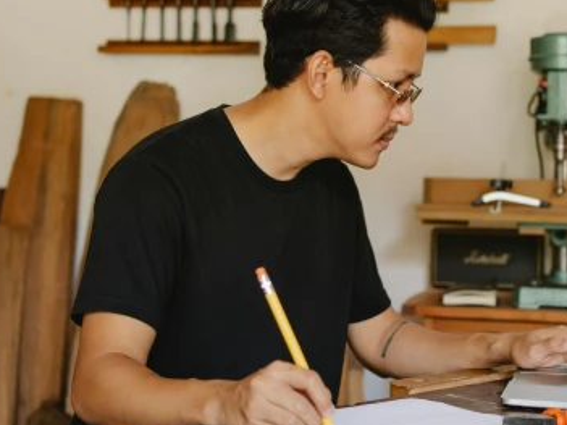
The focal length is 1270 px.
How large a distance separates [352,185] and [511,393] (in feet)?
2.09

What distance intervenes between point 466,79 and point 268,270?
2.07m

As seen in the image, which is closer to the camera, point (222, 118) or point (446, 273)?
point (222, 118)

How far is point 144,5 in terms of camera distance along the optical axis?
4282mm

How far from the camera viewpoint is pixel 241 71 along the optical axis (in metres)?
4.23

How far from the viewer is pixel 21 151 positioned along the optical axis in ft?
14.2

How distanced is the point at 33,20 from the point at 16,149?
45 cm

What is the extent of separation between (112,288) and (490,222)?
1.81 metres

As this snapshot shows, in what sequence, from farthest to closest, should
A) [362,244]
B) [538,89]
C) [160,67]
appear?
[160,67] → [538,89] → [362,244]

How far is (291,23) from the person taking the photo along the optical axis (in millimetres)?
2118

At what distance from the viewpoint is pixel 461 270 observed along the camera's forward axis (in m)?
3.81

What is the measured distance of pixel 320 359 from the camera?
220cm

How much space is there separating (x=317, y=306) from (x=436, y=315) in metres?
1.40

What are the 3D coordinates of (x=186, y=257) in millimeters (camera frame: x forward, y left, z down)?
(2019, 152, 70)

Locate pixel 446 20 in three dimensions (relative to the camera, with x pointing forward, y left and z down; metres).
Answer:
(4.01, -0.52, -0.61)

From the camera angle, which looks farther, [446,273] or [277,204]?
[446,273]

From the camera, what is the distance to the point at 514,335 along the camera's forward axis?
84.9 inches

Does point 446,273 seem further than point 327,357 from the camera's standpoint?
Yes

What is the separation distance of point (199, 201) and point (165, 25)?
2.36 m

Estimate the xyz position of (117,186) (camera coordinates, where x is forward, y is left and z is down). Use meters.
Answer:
(1.98, 0.26, -0.04)

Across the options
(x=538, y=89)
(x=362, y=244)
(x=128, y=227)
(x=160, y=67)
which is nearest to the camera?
(x=128, y=227)

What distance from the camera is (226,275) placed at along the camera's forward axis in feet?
6.72

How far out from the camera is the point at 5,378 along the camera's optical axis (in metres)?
3.99
